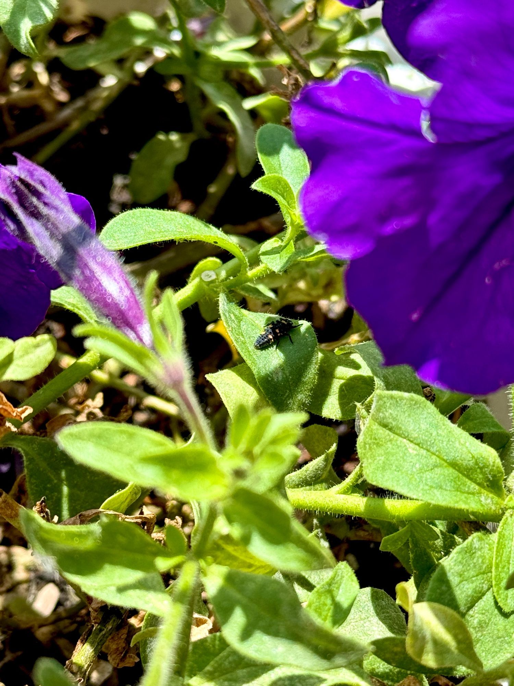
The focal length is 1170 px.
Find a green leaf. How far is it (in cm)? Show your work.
Pixel: (145, 459)
Edge pixels: (59, 433), (226, 483)
Apparent size = √((226 − 59)² + (483 − 433)²) = 174 px
Actual size ≈ 2.3 cm
Depth = focal length × actual size ÷ apparent size = 1170 × 2.3 ÷ 174 = 15.5 cm
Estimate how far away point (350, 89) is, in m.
0.154
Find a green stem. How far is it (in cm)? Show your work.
Pixel: (381, 507)
Edge pixels: (288, 498), (500, 517)
Apparent size = √((500 − 288)² + (517 − 498)²) = 213 px
Actual size ≈ 3.4 cm
Depth = focal length × actual size ÷ apparent size = 1170 × 3.4 ÷ 213 = 18.7 cm
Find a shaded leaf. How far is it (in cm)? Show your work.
Pixel: (105, 559)
Edge pixels: (21, 522), (168, 597)
Apparent size = √((168 − 21)² + (597 − 522)²) = 165 px
Actual size ≈ 2.3 cm
Depth = focal length × actual size ÷ apparent size = 1170 × 2.3 ÷ 165 = 16.3 cm
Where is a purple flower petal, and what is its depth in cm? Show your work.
Pixel: (361, 161)
Edge pixels: (354, 70), (366, 251)
Apparent size = √((366 − 354)² + (251 − 70)²) = 181 px
Actual size ≈ 2.4 cm
Depth = focal length × actual size ÷ apparent size = 1170 × 2.4 ÷ 181 = 15.5 cm
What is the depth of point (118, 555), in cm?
16.3
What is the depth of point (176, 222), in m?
0.201
